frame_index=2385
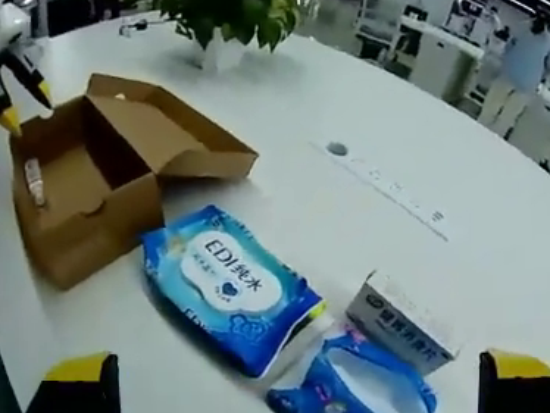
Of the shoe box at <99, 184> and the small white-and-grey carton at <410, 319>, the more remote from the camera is the shoe box.
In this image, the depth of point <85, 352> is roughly 24.7 centimeters.
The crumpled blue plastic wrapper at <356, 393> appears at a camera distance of 20.3 centimeters.
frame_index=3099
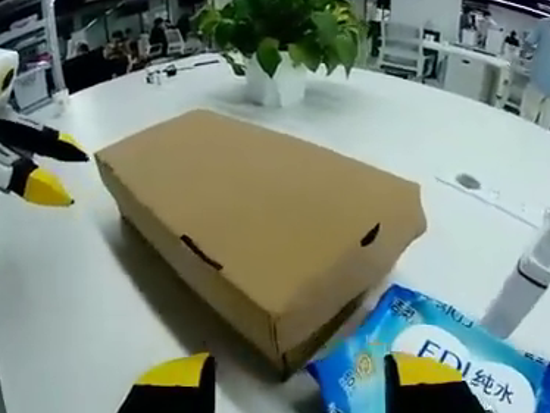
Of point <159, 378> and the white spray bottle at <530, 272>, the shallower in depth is point <159, 378>.
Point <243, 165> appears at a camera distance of 24.7 centimeters.
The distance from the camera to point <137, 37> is 513.7 centimeters.
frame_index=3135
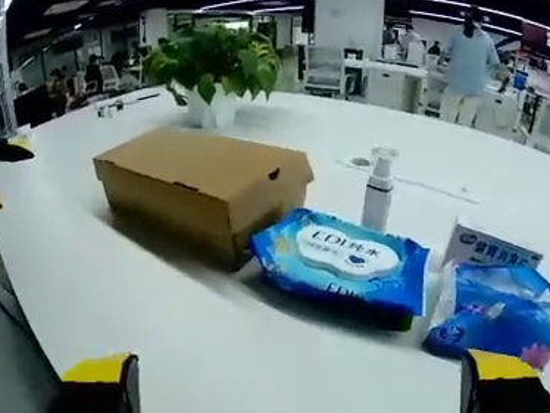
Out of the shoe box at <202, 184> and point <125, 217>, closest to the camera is the shoe box at <202, 184>.
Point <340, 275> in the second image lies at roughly 16.5 centimeters from the camera.
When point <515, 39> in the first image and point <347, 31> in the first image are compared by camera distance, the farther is point <347, 31> in the first image.
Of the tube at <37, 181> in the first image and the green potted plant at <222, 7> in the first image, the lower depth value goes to the tube.
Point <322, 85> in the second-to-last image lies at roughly 82.4 centimeters from the camera.
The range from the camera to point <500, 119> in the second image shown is 64.1 centimeters.
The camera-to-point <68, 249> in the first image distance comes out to 26.8 centimeters.
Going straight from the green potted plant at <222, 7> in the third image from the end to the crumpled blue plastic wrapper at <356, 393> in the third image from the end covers 75.5 centimeters.
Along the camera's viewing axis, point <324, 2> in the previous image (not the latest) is 52.9 centimeters out.
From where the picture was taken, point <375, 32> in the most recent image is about 487.8 centimeters away.
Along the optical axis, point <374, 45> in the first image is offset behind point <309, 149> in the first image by 248.4 centimeters.
